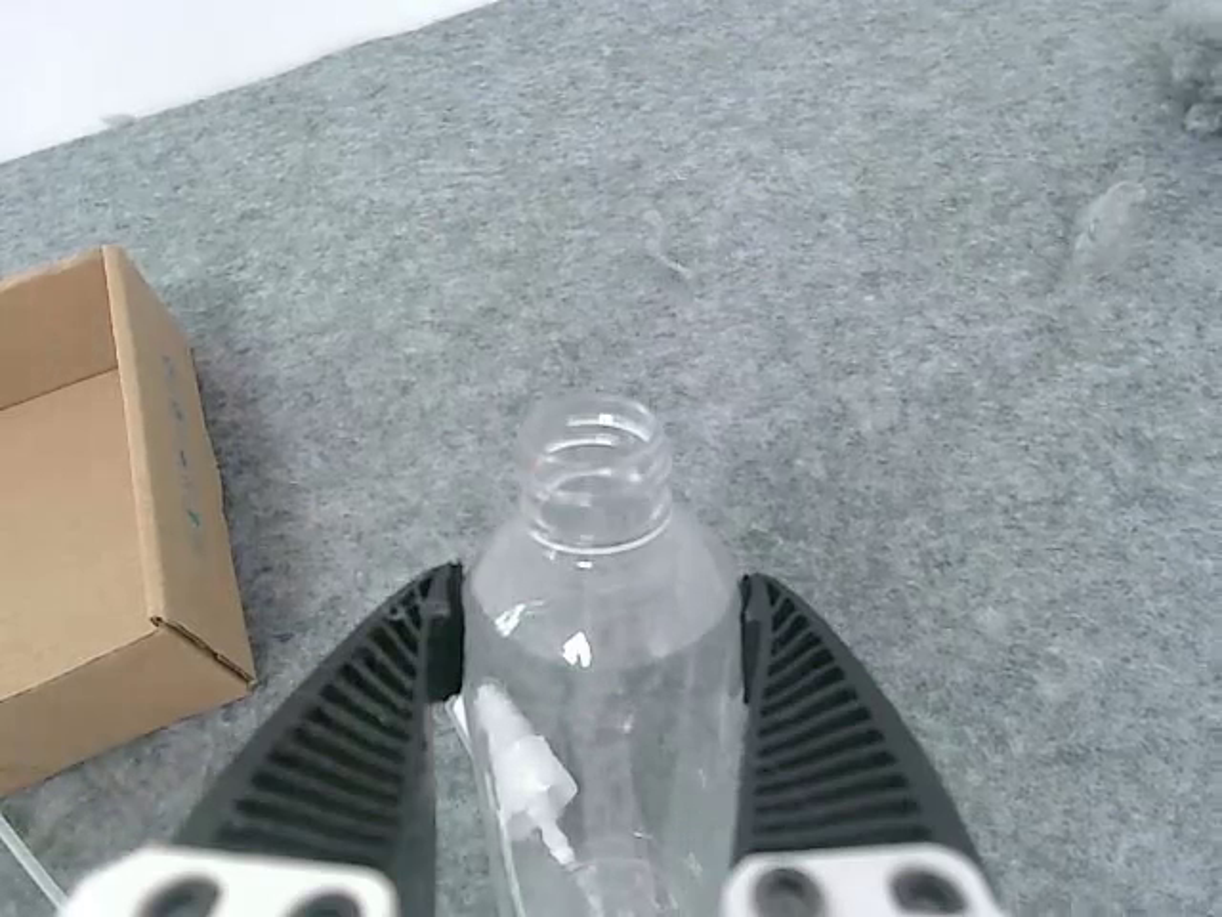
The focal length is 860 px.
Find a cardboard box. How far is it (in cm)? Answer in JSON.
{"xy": [125, 640], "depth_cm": 23.1}
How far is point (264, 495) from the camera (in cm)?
32.9
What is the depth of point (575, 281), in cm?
39.4
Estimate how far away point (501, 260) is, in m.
0.404
